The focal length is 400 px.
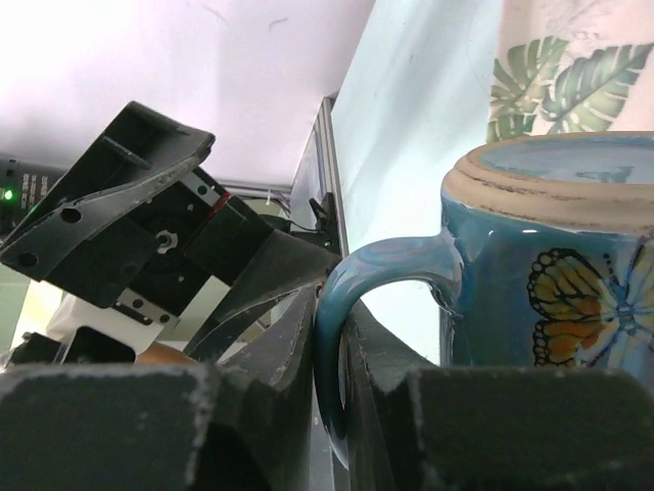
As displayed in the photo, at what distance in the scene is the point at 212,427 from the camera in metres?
0.03

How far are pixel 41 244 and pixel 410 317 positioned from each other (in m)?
0.30

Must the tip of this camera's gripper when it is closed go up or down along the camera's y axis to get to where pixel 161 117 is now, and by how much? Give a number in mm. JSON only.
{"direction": "up", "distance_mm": 80}

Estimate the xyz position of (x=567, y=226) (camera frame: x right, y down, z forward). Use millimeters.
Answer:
(46, -4, 78)

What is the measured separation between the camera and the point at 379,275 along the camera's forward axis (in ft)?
0.34

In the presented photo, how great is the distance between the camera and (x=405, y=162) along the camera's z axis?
425 millimetres

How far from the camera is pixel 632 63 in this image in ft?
0.63

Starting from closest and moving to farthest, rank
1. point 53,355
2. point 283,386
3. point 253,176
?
point 283,386 → point 53,355 → point 253,176

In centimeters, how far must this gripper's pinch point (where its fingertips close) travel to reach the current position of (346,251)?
42.9

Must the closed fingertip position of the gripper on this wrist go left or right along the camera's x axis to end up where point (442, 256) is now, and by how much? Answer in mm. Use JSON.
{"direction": "right", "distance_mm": 29}

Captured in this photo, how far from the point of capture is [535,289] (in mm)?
84

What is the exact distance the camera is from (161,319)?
256 millimetres

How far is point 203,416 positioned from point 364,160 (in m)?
0.53

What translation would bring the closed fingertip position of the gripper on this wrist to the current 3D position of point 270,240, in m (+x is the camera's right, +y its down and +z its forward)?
(-0.040, -0.021, 0.118)

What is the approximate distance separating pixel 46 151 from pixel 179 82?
0.34m

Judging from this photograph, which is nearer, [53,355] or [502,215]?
[502,215]

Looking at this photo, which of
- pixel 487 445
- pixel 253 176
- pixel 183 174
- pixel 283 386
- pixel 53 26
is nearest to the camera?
pixel 487 445

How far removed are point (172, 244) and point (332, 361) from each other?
17.6 cm

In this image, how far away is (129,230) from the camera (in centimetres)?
22.3

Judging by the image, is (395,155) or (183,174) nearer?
(183,174)

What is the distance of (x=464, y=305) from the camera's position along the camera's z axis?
0.10m

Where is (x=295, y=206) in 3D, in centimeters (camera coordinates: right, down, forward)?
(-8.1, -9.4, 90.8)

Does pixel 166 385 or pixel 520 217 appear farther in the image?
pixel 520 217

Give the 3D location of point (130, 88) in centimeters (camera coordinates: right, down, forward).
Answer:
(-34.8, -27.5, 68.4)

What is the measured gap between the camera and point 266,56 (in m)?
0.66

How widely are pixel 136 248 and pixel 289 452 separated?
19.7cm

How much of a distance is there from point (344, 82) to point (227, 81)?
211 millimetres
